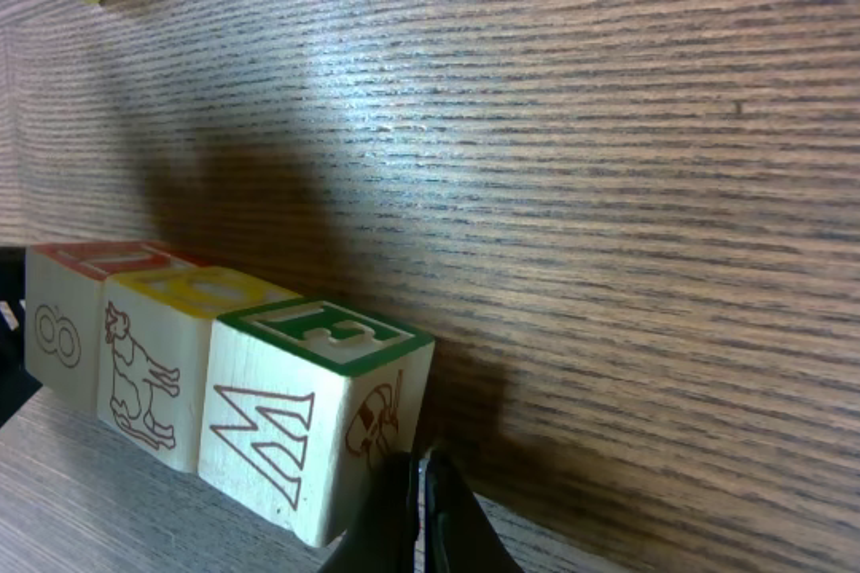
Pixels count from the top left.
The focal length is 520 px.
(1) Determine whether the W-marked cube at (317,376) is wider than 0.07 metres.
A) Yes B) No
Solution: B
